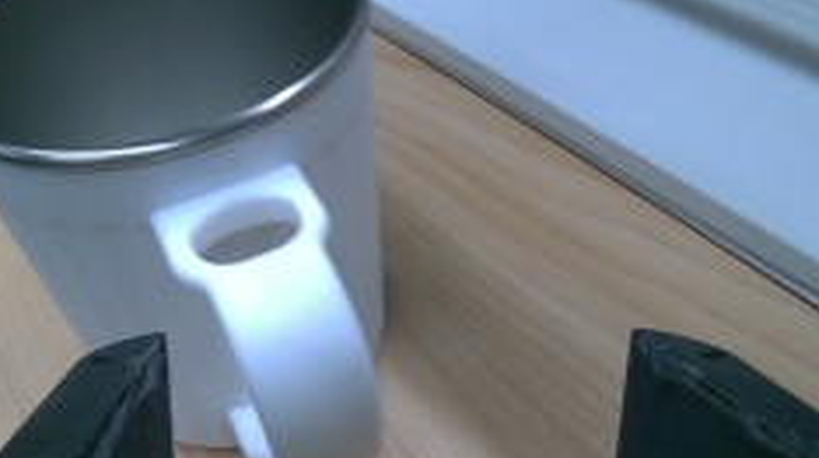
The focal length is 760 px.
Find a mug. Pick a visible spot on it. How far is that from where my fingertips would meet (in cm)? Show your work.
Where the fingertips would meet: at (391, 372), depth ≈ 11.2 cm
Mug: at (148, 71), depth ≈ 18.5 cm
Forward = object depth − fingertip depth = 18.5 − 11.2 = 7.3 cm
Right of the fingertips ≈ -5.3 cm
Down from the fingertips ≈ -6.9 cm
Straight-line distance = √(forward² + right² + down²) = √(7.3² + (-5.3)² + (-6.9)²) = 11.4 cm
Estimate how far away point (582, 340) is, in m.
0.212
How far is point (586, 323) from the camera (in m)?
0.215
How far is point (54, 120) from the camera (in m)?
0.173
